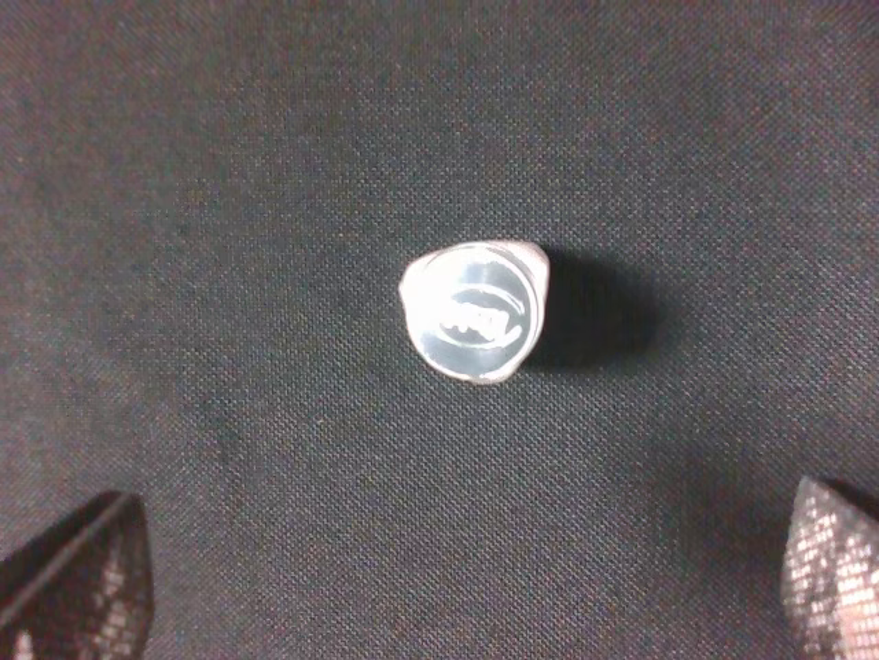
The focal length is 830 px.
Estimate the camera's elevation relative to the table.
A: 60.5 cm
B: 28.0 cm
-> B
